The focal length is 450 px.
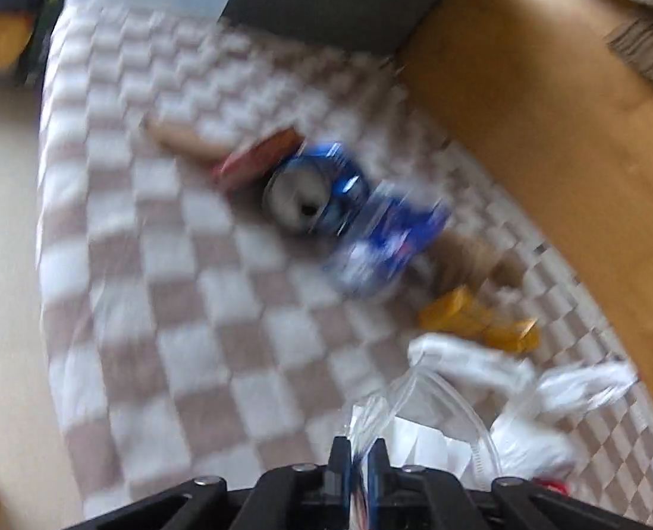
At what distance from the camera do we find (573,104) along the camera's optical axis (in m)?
0.555

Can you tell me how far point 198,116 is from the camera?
433 mm

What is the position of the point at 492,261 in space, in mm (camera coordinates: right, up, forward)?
(155, 6, 398)

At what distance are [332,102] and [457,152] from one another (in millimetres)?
225

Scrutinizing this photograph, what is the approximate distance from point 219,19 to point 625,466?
0.833 metres

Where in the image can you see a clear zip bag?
(421,423)

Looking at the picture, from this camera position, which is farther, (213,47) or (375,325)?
(213,47)

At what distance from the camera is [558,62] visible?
0.566 meters

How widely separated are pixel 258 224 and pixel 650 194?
1.639ft

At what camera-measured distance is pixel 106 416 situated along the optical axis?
0.200 metres

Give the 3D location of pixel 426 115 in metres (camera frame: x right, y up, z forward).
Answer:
(0.173, 0.277, 0.761)

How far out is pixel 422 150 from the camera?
67.5 centimetres

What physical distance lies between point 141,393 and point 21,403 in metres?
0.624

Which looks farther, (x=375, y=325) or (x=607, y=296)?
(x=607, y=296)

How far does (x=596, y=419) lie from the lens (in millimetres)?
427

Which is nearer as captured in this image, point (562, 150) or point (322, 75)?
point (562, 150)

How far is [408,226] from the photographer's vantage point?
0.375 meters

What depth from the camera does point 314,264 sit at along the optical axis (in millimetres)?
364
